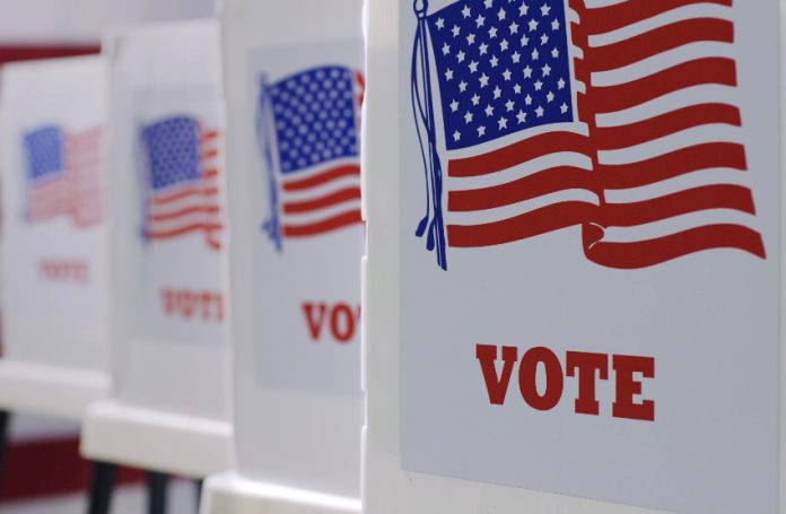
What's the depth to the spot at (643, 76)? 121 cm
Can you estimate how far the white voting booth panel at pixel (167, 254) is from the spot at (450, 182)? 73 cm
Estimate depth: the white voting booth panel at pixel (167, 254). 196 cm
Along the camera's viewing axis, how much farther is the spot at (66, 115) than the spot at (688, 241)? 113 cm
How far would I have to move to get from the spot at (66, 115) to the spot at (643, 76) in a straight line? 126 cm
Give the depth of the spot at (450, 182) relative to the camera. 129 cm
